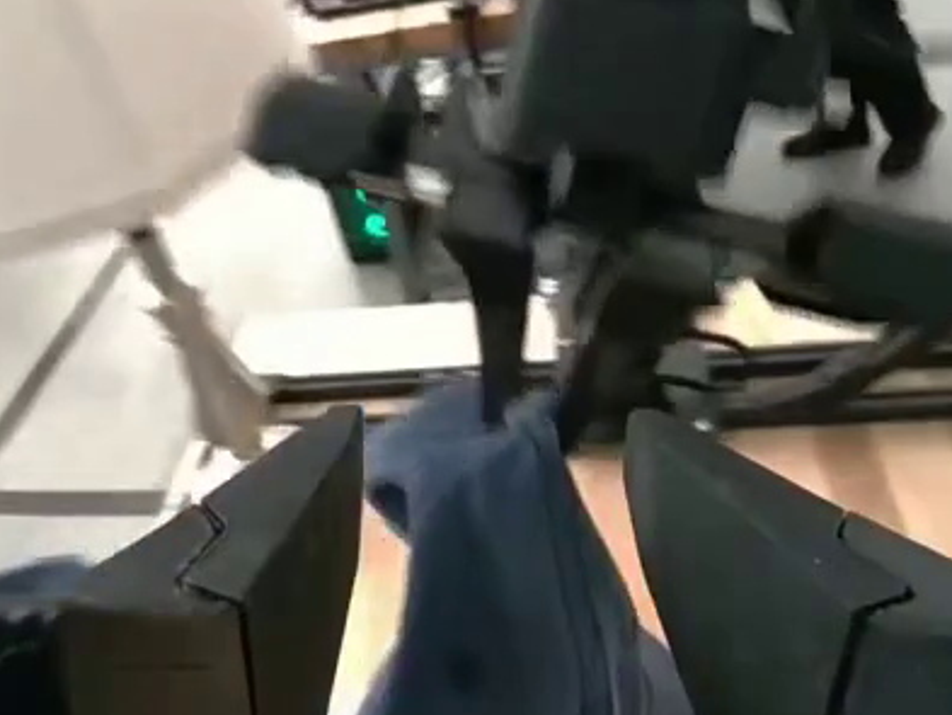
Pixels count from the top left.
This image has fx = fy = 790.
Query: Looking down the gripper's axis, how far ahead of the tips is the hanging blue fabric seen at column 497, row 585?
Result: roughly 0.055 m
Query: Is the gripper lined up with the hanging blue fabric seen at column 497, row 585 to within 0.03 m?
Result: no
